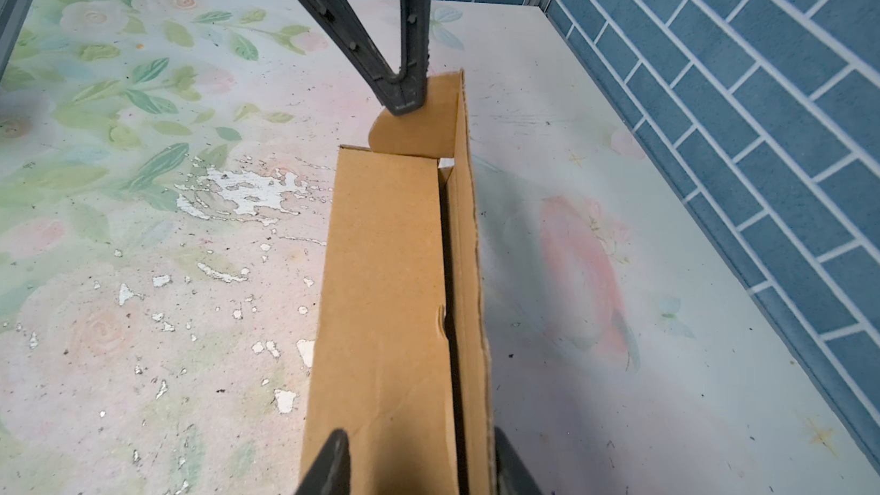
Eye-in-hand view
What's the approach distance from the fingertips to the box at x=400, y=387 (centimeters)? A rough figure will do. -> 3 centimetres
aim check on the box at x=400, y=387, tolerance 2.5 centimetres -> Yes
